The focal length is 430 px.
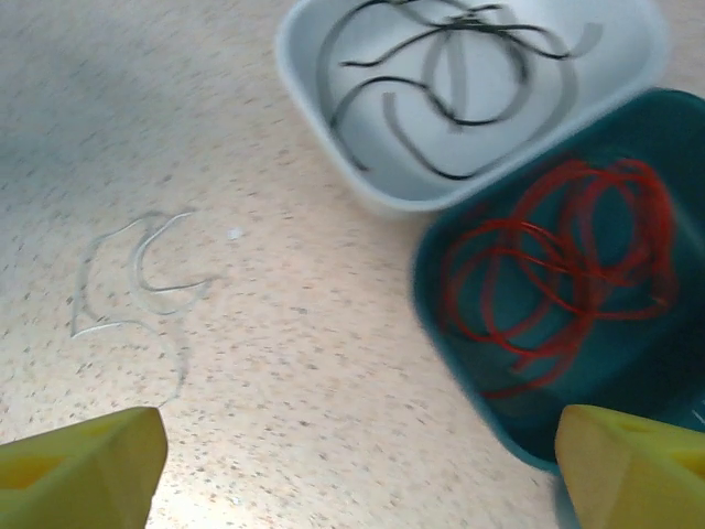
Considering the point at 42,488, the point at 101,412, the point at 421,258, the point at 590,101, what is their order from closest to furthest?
1. the point at 42,488
2. the point at 421,258
3. the point at 101,412
4. the point at 590,101

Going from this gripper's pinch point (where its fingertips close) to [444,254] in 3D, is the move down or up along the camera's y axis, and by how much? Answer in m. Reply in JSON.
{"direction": "up", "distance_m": 0.045}

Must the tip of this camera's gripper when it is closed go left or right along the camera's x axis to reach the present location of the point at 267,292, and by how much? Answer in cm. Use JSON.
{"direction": "left", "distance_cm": 6.1}

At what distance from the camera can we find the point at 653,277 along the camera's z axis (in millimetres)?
311

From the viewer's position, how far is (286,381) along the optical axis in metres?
0.286

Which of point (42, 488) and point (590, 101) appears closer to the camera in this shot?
point (42, 488)

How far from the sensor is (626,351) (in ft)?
0.990

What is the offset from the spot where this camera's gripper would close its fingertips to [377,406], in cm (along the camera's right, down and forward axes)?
(1.4, 5.7, 19.4)

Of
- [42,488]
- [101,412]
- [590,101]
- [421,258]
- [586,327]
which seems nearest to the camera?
[42,488]

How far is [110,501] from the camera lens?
7.6cm

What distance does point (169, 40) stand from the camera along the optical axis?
32.9cm

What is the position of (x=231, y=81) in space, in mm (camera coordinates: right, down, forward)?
(-93, -143, 326)

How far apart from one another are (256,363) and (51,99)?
0.803 ft

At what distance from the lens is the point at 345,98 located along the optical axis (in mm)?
319

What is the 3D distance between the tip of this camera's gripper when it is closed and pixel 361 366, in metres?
0.201

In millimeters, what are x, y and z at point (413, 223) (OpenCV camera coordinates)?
(43, -33, 314)

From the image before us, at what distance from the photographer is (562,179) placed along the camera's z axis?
1.031 ft

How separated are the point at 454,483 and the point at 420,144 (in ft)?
0.781

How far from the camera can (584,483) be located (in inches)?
3.32

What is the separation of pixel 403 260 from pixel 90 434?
9.76 inches

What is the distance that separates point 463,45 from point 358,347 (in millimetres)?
252

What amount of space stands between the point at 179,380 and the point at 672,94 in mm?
371

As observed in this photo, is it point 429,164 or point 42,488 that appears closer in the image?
point 42,488

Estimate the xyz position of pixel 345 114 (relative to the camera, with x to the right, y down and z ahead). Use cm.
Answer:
(-0.6, -11.5, 31.9)

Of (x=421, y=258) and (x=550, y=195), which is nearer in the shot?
(x=421, y=258)

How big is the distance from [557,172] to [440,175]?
0.083 m

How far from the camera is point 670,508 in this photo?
6.2 centimetres
